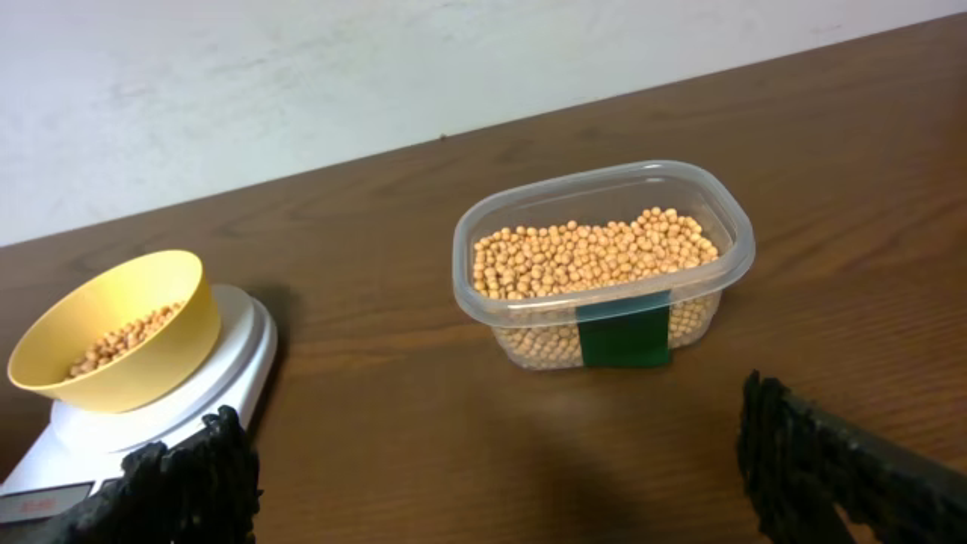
fingertip distance (the scale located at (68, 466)) (centimetres) = 33.8
fingertip distance (the pale yellow bowl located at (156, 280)) (centimetres) = 35.3
